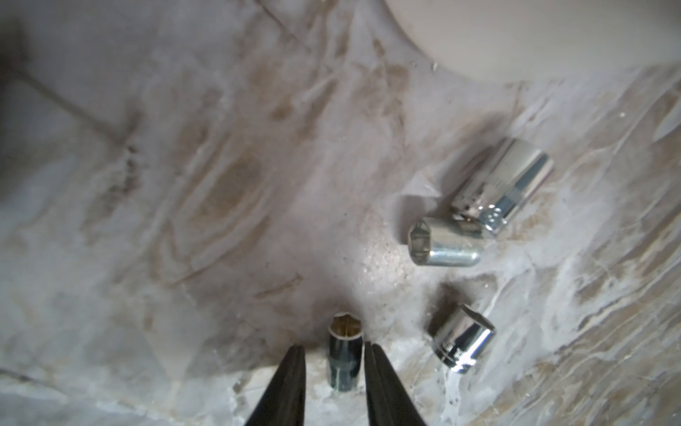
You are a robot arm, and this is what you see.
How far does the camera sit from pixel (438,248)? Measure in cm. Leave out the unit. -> 8
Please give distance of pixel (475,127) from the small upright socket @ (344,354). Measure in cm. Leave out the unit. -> 9
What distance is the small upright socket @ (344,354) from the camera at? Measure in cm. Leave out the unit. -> 9
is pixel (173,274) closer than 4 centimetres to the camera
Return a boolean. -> False
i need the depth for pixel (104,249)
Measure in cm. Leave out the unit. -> 7
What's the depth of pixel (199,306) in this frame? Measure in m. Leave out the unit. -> 0.09
